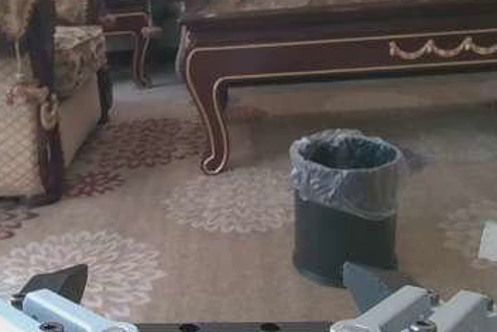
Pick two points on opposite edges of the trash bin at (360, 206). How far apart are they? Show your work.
Real span: about 20.3 cm
Edge pixels: (295, 209), (398, 205)
Span in pixels = sqrt((398 - 295)^2 + (209 - 205)^2) = 103 px
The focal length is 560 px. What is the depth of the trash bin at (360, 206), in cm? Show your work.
Distance from the camera = focal length * real span / span in pixels = 560 * 20.3 / 103 = 110.4 cm
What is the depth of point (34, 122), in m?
1.553
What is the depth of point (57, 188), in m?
1.657
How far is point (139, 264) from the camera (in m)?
1.298
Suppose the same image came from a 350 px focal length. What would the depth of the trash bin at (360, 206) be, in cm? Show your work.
Distance from the camera = focal length * real span / span in pixels = 350 * 20.3 / 103 = 69.0 cm
